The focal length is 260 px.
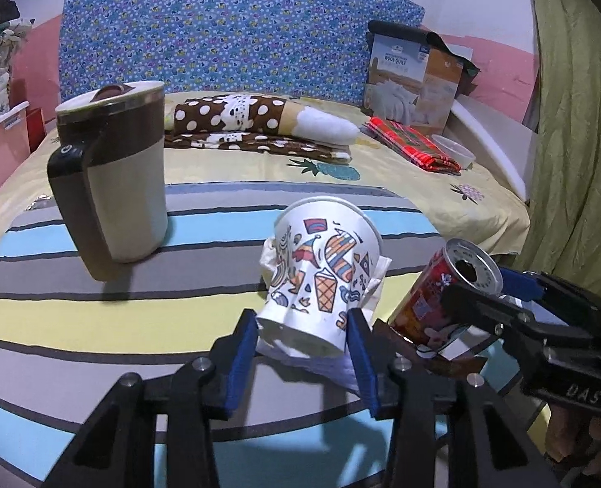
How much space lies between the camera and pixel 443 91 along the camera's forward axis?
92.5 centimetres

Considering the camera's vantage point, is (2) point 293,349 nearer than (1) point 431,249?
Yes

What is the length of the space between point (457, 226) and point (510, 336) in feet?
1.880

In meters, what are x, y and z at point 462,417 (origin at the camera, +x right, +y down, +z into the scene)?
(0.048, 0.051, 0.051)

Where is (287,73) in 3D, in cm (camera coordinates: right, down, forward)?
(-6.7, -84.9, 106.8)

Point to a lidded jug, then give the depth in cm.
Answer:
(111, 176), 12.3 cm

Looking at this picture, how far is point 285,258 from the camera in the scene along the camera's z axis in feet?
0.409

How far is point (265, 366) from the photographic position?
14.6 cm

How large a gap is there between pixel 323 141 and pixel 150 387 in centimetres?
61.1

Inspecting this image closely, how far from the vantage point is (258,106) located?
1.752ft

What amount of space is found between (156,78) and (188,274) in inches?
46.42

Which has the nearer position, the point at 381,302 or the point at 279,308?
the point at 279,308

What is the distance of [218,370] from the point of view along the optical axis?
0.073 m

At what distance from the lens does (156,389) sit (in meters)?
0.063

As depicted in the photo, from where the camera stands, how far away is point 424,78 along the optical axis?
0.844 m

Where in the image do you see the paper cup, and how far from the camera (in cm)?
(318, 271), 11.2 cm

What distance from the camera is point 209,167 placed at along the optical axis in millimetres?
471

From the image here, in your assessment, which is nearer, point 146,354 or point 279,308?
point 279,308

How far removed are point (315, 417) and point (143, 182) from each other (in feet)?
0.618
